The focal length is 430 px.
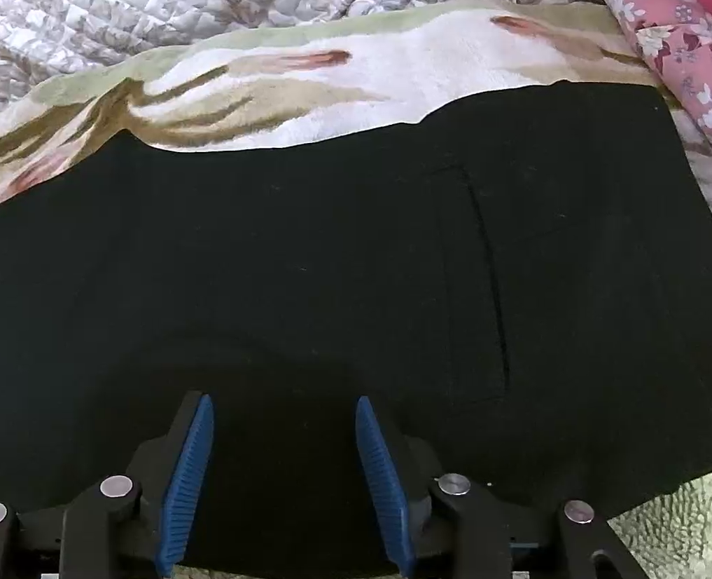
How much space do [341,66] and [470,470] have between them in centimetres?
29.2

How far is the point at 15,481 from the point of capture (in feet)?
0.414

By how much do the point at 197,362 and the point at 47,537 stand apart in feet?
0.307

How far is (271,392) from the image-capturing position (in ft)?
0.439

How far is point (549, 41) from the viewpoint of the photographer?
10.65 inches

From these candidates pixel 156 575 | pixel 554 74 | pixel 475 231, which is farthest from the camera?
pixel 554 74

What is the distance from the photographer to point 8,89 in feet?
1.366

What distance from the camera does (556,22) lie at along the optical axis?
1.028 feet

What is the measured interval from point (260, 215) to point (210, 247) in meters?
0.026

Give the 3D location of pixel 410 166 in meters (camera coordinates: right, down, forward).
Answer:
(0.024, -0.052, 0.177)

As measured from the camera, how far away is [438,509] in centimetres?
7.5

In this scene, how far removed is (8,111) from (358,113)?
0.405 m

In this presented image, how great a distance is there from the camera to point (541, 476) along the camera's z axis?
0.335 feet

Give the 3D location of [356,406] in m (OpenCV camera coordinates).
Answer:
(0.001, 0.035, 0.126)

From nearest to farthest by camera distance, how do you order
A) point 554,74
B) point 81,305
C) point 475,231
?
1. point 475,231
2. point 81,305
3. point 554,74

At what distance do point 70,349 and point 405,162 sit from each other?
0.168m

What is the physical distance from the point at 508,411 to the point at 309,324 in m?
0.071

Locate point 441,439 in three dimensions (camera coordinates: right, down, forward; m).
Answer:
(0.025, 0.041, 0.113)

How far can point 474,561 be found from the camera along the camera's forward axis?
0.191ft

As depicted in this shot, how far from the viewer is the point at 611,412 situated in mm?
104

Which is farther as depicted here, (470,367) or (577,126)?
(577,126)

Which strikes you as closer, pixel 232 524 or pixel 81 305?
pixel 232 524

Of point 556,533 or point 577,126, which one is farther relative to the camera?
point 577,126
